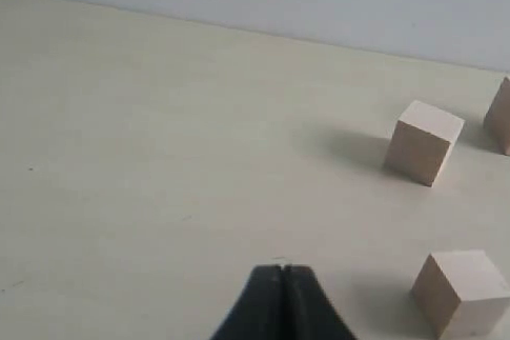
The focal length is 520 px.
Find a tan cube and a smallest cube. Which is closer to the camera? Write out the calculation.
Tan cube: at (463, 294), depth ≈ 30.8 cm
Smallest cube: at (427, 131), depth ≈ 43.5 cm
Depths: 30.8 < 43.5
Closer: tan cube
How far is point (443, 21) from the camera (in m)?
0.657
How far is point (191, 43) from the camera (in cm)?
60.8
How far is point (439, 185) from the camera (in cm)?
46.1
